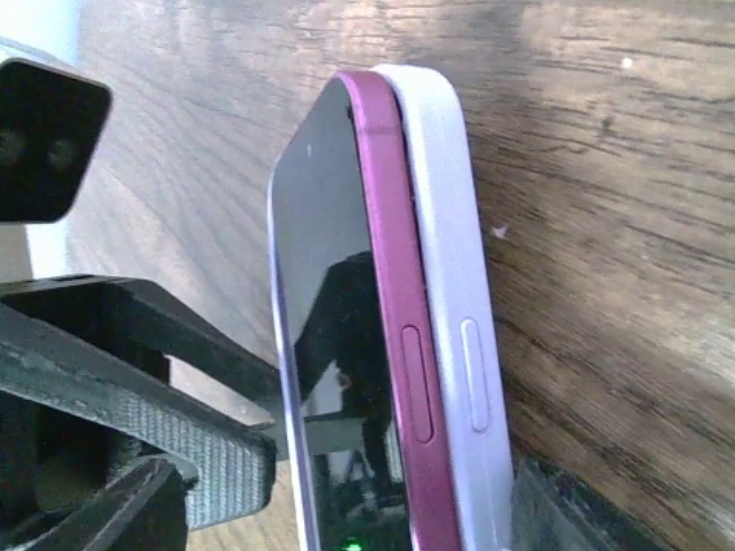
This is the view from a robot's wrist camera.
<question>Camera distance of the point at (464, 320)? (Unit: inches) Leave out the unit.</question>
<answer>3.8</answer>
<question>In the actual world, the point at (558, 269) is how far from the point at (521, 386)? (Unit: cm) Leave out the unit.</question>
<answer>2.3</answer>
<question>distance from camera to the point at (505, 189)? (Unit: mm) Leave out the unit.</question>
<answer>115</answer>
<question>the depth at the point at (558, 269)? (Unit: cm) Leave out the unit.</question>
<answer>10.6</answer>
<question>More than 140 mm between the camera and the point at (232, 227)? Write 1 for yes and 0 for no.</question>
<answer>1</answer>
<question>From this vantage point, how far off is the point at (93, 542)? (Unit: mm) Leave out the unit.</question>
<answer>64</answer>
